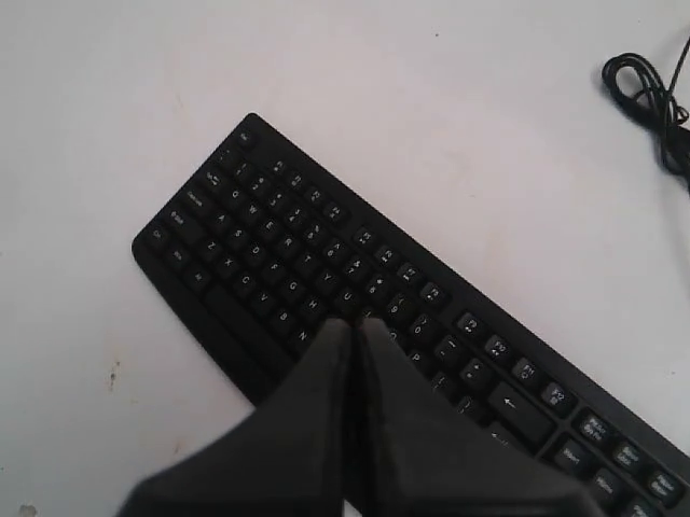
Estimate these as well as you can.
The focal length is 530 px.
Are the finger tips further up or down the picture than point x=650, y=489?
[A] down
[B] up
B
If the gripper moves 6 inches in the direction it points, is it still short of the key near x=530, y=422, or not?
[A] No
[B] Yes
A
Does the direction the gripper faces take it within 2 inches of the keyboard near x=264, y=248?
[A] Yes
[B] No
B
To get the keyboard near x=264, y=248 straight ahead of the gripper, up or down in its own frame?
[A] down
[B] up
A
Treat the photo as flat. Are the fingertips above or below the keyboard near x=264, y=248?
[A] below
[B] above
A
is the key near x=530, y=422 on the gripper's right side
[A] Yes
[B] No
A
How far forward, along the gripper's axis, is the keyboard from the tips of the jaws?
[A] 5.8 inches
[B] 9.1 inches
B
